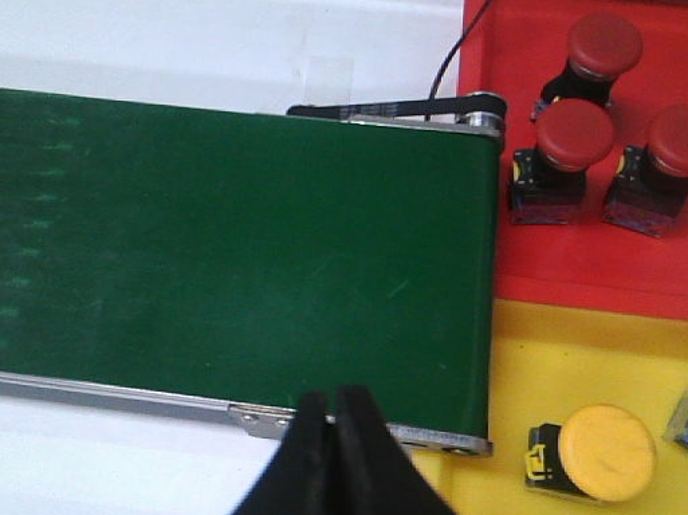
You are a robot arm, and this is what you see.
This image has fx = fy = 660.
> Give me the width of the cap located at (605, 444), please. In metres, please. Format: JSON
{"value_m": 0.037}
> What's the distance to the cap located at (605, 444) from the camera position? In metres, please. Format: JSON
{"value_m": 0.266}
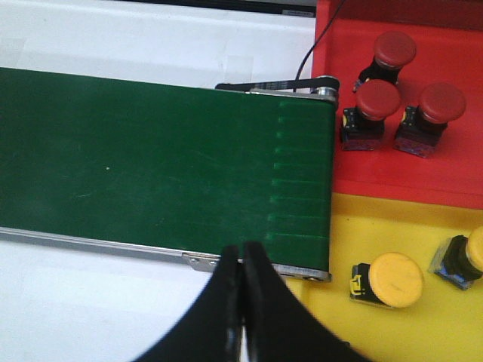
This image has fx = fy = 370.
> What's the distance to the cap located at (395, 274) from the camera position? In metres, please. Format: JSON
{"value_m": 0.264}
